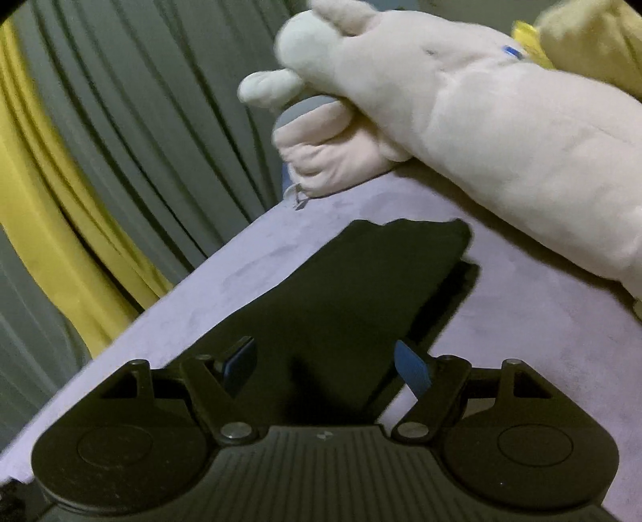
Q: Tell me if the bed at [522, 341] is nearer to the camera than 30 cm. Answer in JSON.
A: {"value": true}
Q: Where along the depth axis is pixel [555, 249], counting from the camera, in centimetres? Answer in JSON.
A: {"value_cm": 18.9}
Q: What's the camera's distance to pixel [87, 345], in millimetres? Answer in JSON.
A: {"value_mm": 799}
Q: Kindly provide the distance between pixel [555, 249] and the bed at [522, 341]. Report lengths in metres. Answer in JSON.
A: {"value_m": 0.083}
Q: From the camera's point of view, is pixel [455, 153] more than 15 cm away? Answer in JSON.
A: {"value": true}
